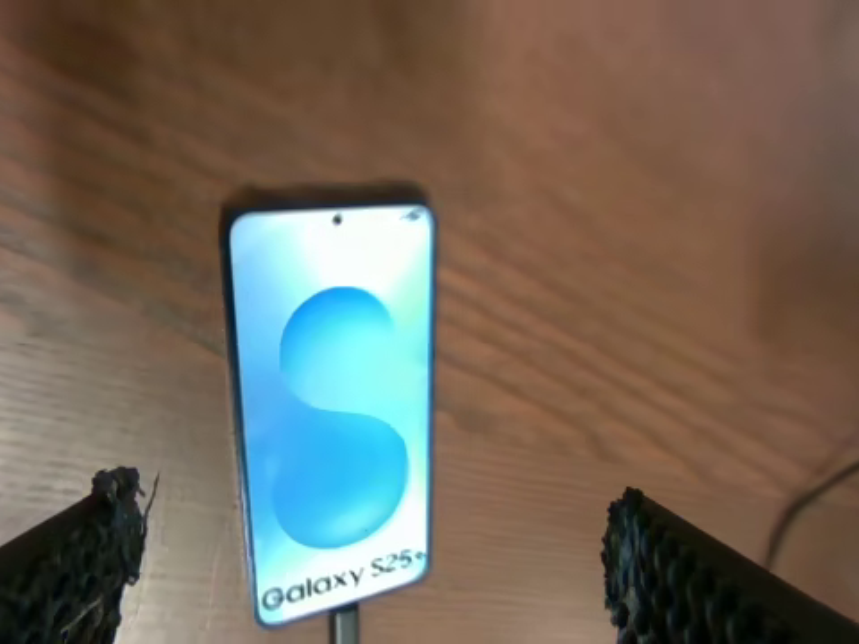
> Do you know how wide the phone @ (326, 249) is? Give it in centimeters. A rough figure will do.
Around 7 centimeters.
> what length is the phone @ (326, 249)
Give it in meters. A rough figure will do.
Around 0.16 meters.
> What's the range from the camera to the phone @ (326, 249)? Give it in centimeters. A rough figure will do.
Around 19 centimeters.
